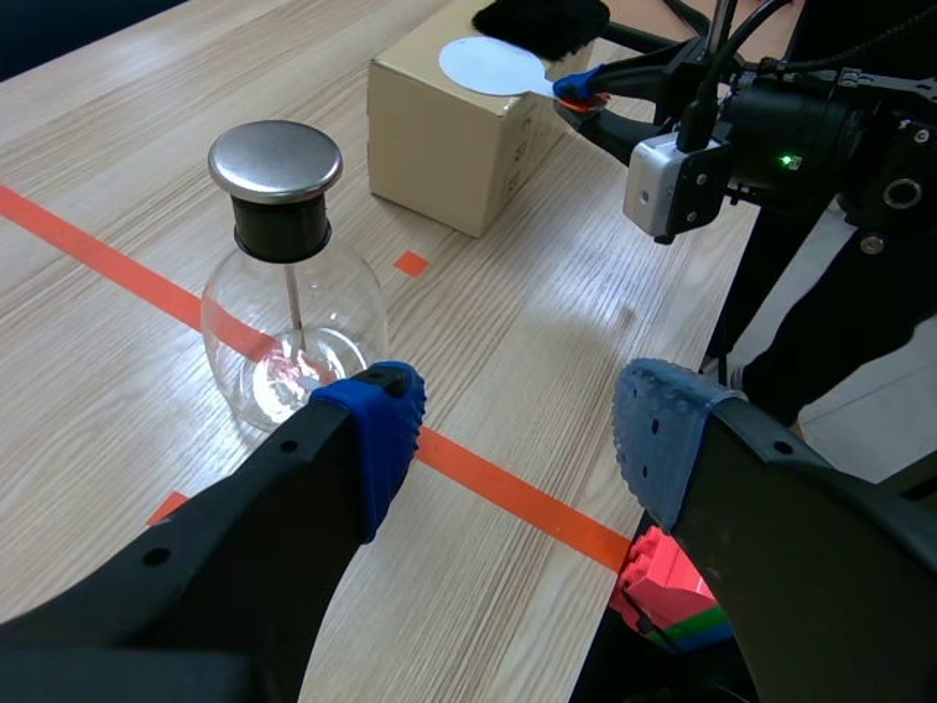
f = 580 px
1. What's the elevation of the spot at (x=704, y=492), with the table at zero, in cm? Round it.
19 cm
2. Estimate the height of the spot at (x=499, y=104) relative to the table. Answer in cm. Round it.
10 cm
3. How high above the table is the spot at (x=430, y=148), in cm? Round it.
6 cm
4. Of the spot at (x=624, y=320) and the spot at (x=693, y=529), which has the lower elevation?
The spot at (x=624, y=320)
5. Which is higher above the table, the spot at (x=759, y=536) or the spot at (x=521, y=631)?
The spot at (x=759, y=536)
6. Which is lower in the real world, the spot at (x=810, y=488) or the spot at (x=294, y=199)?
The spot at (x=294, y=199)
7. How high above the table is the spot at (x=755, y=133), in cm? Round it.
13 cm
